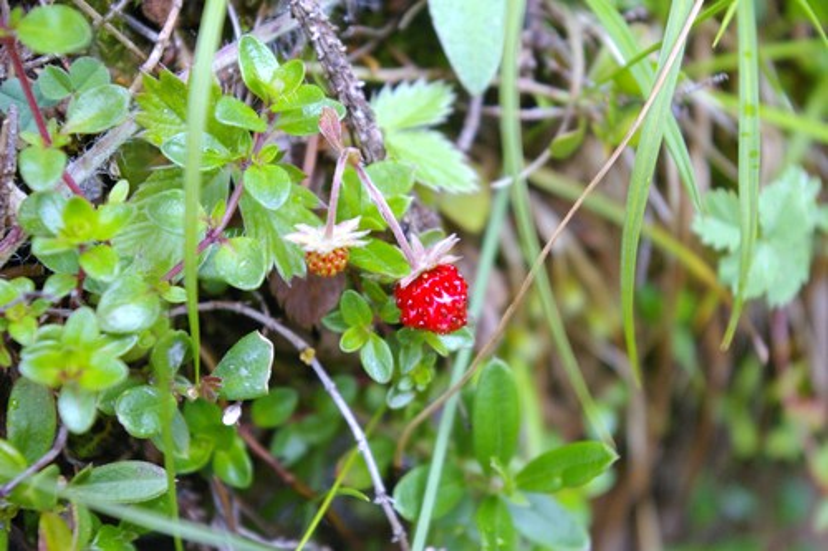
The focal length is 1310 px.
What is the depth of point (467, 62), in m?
0.25
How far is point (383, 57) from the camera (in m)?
0.28
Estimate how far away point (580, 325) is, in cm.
33.4
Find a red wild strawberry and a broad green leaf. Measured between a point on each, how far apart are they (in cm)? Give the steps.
Red wild strawberry: at (434, 300), depth ≈ 21.4 cm
Broad green leaf: at (495, 416), depth ≈ 24.8 cm
Offset across the image ≈ 2.6 cm
Depth offset = 24.8 - 21.4 = 3.4 cm
Total distance = √(offset across the image² + depth offset²) = √(2.6² + 3.4²) = 4.3 cm
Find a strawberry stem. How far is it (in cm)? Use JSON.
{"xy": [388, 215], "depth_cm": 21.2}
